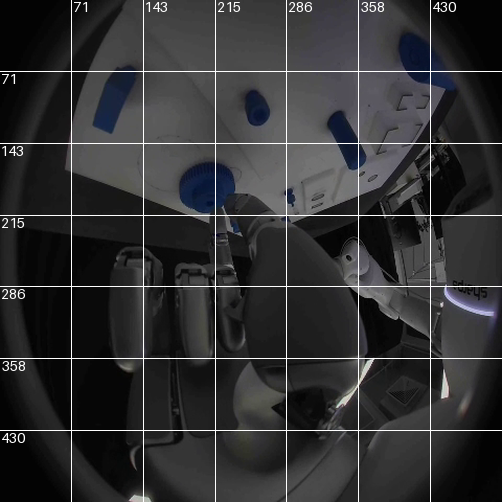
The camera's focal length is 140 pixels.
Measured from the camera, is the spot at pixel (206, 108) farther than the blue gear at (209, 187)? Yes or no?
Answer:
No
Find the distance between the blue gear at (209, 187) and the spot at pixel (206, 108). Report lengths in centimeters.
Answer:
5.7
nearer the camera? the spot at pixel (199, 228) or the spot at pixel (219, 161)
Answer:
spot at pixel (219, 161)
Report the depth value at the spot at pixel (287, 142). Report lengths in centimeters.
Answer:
10.6
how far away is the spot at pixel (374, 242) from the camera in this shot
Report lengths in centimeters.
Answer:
100.6
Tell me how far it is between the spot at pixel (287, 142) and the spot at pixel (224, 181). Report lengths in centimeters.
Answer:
6.6
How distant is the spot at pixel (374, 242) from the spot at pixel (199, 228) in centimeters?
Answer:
148.6
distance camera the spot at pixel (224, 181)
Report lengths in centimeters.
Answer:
13.1
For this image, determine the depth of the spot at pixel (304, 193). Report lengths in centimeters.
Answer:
21.7
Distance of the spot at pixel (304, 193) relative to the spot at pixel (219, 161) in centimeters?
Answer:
15.3
